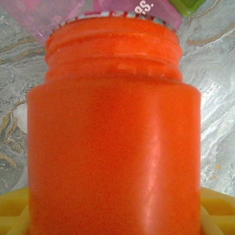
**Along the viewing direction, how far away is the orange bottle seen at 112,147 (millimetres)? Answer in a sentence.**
From the viewpoint of this photo, the orange bottle seen at 112,147 is 48 mm away.

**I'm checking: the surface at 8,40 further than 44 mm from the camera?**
yes

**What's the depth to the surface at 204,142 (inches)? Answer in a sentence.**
In camera coordinates, the surface at 204,142 has a depth of 5.2 in.

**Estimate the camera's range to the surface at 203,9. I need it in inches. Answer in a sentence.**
The surface at 203,9 lies at roughly 4.7 in from the camera.

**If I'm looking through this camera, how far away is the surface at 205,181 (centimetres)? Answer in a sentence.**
The surface at 205,181 has a depth from the camera of 13.5 cm.

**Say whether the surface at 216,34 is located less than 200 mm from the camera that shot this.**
yes

